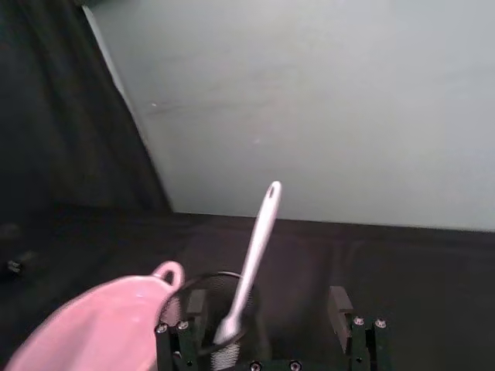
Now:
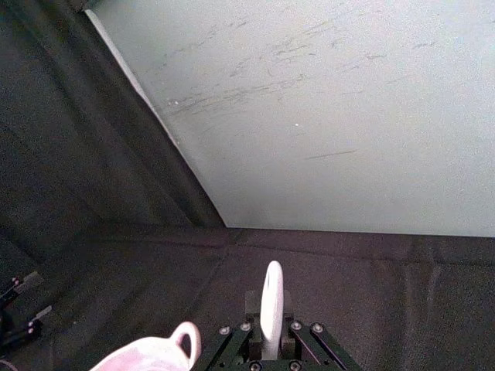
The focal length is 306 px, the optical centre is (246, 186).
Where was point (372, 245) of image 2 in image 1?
[312, 227]
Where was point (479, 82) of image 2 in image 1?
[397, 127]
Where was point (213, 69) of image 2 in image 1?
[195, 82]
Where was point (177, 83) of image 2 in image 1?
[159, 87]
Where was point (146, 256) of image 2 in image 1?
[114, 233]
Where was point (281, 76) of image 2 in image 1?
[252, 97]
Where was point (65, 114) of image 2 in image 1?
[43, 95]
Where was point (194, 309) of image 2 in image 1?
hidden
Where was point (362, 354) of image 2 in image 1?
[299, 293]
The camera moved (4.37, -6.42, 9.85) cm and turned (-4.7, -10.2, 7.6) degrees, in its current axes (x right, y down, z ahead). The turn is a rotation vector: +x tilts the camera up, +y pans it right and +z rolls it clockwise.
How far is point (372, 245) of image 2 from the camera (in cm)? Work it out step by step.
Same point in image 1: (312, 227)
Lens distortion: small
Corrected for the turn = (312, 227) rotated by (4.7, 10.2, -7.6) degrees = (375, 190)
Shift in y = 190 - 245 = -55 px
Pixels from centre = 190 - 186 = 4 px
Depth = (focal length × move down - pixels from centre × move ahead) / shift = (306 × (-6.42) - 4 × 9.85) / (-55) = (-1964.52 - 39.4) / (-55) = -2003.92 / (-55) = 36.4 cm
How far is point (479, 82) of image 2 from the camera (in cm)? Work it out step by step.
Same point in image 1: (397, 127)
Lens distortion: small
Corrected for the turn = (397, 127) rotated by (4.7, 10.2, -7.6) degrees = (464, 66)
Shift in y = 66 - 82 = -16 px
Pixels from centre = 66 - 186 = -120 px
Depth = (focal length × move down - pixels from centre × move ahead) / shift = (306 × (-6.42) - (-120) × 9.85) / (-16) = (-1964.52 - (-1182)) / (-16) = -782.52 / (-16) = 48.9 cm
